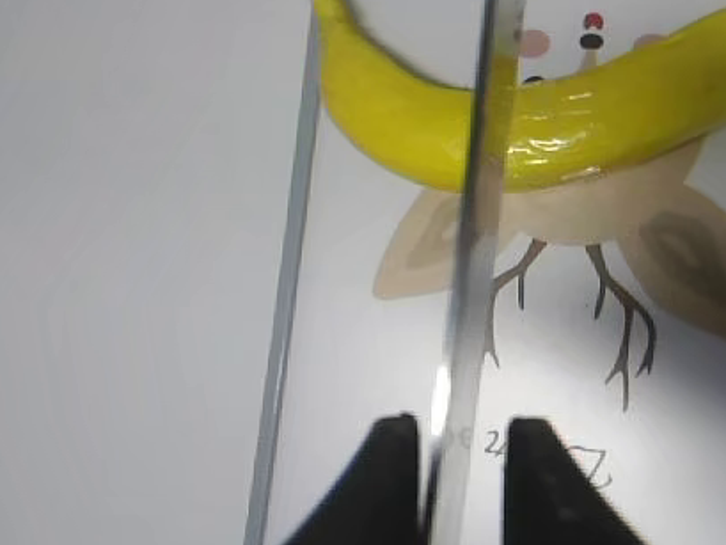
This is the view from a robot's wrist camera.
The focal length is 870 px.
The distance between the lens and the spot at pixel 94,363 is 37.5 centimetres.
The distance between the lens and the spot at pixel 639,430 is 29.7 centimetres.
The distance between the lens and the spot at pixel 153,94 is 36.7 centimetres.
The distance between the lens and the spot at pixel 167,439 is 36.4 centimetres.
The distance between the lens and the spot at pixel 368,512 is 9.2 centimetres.
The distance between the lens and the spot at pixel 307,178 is 34.0 centimetres.
